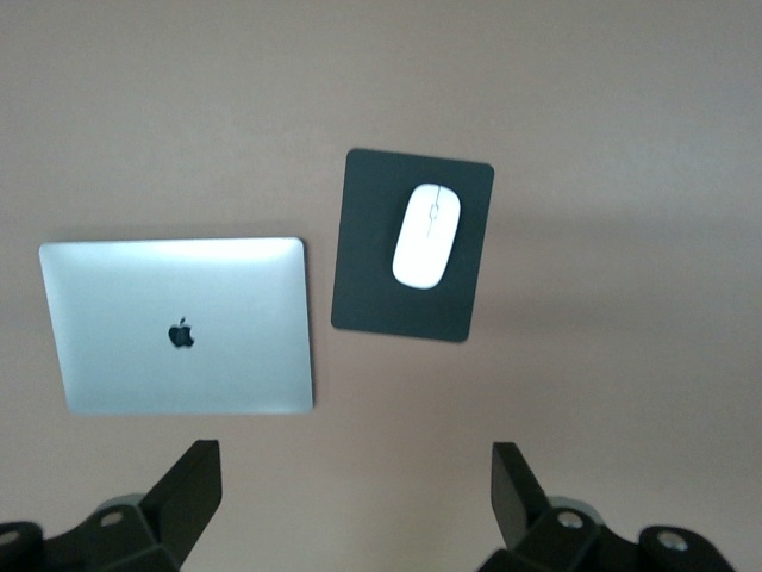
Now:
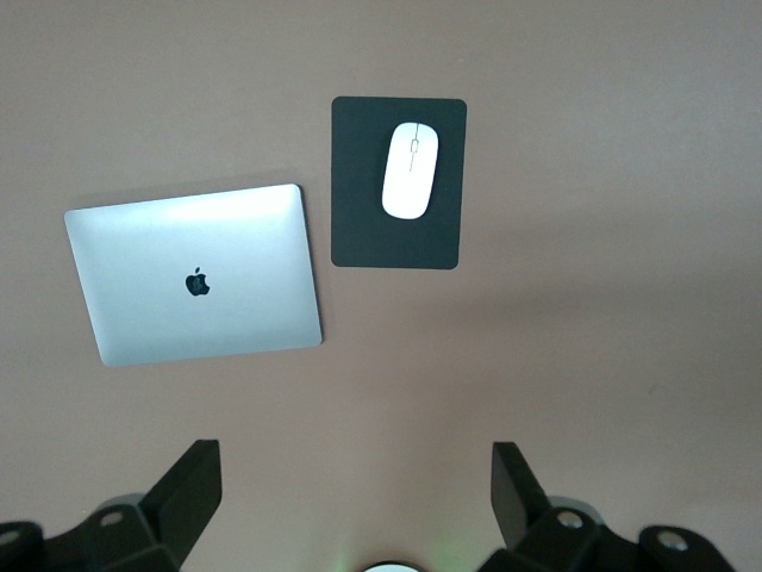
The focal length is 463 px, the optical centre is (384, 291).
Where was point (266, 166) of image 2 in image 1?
[268, 215]
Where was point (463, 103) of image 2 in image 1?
[491, 168]
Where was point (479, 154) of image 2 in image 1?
[502, 224]
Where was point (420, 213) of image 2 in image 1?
[433, 283]
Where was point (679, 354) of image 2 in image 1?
[696, 453]
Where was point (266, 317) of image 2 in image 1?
[253, 377]
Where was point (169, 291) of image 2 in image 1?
[150, 340]
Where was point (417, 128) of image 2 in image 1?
[438, 191]
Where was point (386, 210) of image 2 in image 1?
[396, 275]
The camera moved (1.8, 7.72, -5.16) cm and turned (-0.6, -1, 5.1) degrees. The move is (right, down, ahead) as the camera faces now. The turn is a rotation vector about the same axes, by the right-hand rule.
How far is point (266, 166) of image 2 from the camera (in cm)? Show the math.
Match in image 1: (268, 215)
Lens distortion: small
Corrected for the turn = (268, 215) rotated by (0.6, 1, -5.1) degrees = (270, 221)
Disparity in y = 221 - 166 = 55 px
Pixels from centre = 221 - 291 = -70 px
Depth = (focal length · move down - pixels from centre · move ahead) / disparity = (463 · 7.72 - (-70) · (-5.16)) / 55 = (3574.36 - 361.2) / 55 = 3213.16 / 55 = 58.4 cm
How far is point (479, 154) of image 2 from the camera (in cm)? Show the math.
Match in image 1: (502, 224)
Lens distortion: small
Corrected for the turn = (502, 224) rotated by (0.6, 1, -5.1) degrees = (504, 208)
Disparity in y = 208 - 154 = 54 px
Pixels from centre = 208 - 291 = -83 px
Depth = (focal length · move down - pixels from centre · move ahead) / disparity = (463 · 7.72 - (-83) · (-5.16)) / 54 = (3574.36 - 428.28) / 54 = 3146.08 / 54 = 58.3 cm
